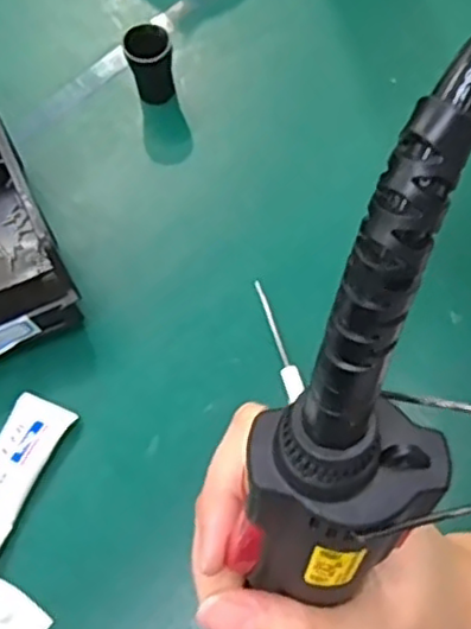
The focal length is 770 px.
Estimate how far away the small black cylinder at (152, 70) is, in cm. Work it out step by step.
Endpoints: (142, 23), (159, 106)
Real span ≈ 5.8 cm
Span in pixels = sqrt((159 - 142)^2 + (106 - 23)^2) = 85 px
Depth = focal length * real span / span in pixels = 770 * 5.8 / 85 = 52.5 cm
